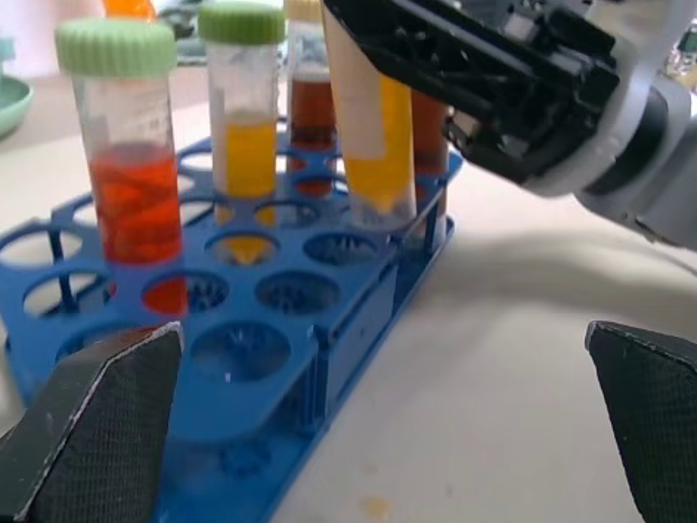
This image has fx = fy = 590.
How far off is point (151, 438) from whoever took this picture? [mm] Return JSON.
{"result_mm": 83}

quick check: point (458, 216) or point (392, 248) closer to cam? Return JSON.
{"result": "point (392, 248)"}

i need the depth for point (427, 426)
[mm] Return JSON.
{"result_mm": 200}

What's the straight distance from point (392, 248) over to point (427, 426)? [mm] Return JSON.
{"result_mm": 67}

Identify the one closer to the camera: point (389, 383) or point (496, 279). Return JSON.
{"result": "point (389, 383)"}

Quick one: depth of point (412, 350)? [mm] Return JSON.
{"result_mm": 238}

need distance point (458, 216) to point (389, 383)
[mm] Return JSON.
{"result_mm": 164}

Distance from point (496, 279) to point (412, 350)? [mm] Return JSON.
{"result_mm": 78}

